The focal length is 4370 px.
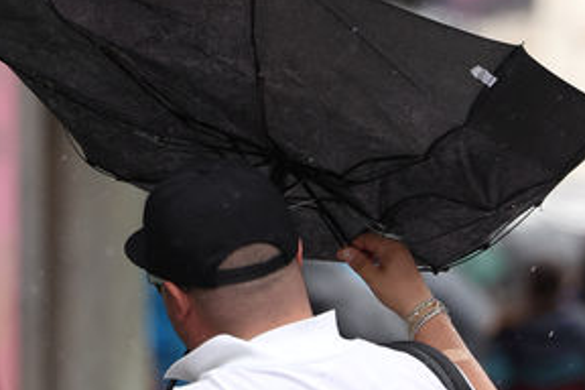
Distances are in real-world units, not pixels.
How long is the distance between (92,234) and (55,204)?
1.05 feet

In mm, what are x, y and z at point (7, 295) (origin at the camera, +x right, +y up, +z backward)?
(-1031, -363, -15779)

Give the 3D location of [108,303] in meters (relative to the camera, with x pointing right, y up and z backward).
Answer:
(-0.74, -0.44, -17.58)

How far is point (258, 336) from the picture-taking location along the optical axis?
17.1ft

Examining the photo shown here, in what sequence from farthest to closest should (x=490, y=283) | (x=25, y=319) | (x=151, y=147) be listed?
(x=490, y=283), (x=25, y=319), (x=151, y=147)

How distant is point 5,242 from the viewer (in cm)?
1585

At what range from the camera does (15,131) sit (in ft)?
52.7

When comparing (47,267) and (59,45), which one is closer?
(59,45)

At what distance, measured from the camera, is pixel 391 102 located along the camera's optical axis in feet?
18.7

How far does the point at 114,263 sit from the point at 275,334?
1217 centimetres

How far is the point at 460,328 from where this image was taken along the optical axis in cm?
1398

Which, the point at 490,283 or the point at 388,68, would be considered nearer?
the point at 388,68

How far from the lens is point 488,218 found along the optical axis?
19.9ft

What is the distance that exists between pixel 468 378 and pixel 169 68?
0.62m

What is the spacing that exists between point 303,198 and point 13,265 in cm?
1008

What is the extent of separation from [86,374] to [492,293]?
3820 centimetres

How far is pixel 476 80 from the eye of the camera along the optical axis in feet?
18.8

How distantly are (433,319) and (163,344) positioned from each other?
28.6 feet

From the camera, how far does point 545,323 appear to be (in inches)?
633

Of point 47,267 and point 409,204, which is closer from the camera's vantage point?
point 409,204

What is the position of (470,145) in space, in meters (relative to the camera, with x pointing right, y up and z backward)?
(0.24, 0.07, -5.88)

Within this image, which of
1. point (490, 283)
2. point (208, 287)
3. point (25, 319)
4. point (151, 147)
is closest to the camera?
point (208, 287)

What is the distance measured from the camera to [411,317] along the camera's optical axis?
5896mm
